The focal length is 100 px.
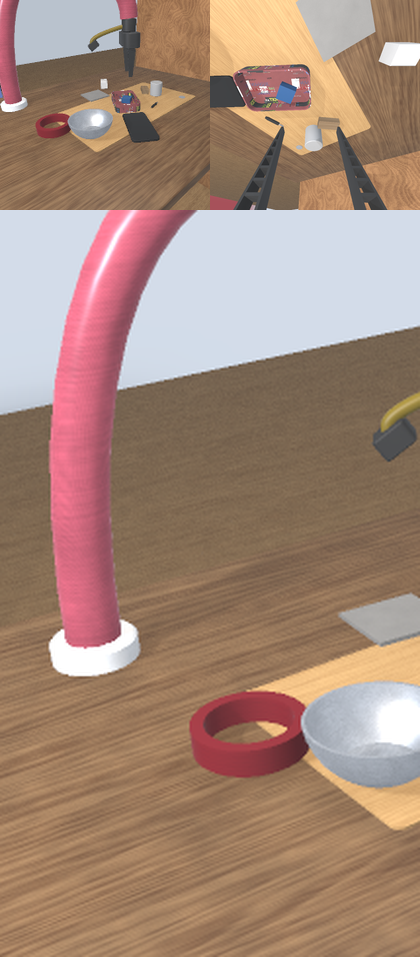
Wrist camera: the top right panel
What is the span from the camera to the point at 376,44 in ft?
0.56

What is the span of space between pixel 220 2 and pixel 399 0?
241mm

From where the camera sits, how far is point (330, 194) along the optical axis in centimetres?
46.4

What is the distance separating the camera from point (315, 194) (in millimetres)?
495

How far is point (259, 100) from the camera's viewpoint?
0.22 metres

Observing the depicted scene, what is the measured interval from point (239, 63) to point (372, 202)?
0.839ft

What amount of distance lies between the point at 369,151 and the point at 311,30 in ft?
1.33

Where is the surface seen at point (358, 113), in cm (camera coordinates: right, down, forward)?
(10.7, 1.9, 25.5)

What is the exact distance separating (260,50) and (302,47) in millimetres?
71

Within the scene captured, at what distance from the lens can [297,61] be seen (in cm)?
17.7

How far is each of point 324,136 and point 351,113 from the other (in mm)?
112

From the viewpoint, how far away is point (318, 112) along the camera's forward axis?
0.25m

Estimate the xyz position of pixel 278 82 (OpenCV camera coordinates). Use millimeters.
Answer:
(-74, -44, 195)

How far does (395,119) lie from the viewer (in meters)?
0.28

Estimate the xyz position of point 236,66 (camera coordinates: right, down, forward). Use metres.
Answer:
(-0.144, -0.071, 0.175)

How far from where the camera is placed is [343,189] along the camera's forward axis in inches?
17.79

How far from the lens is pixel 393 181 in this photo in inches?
15.44
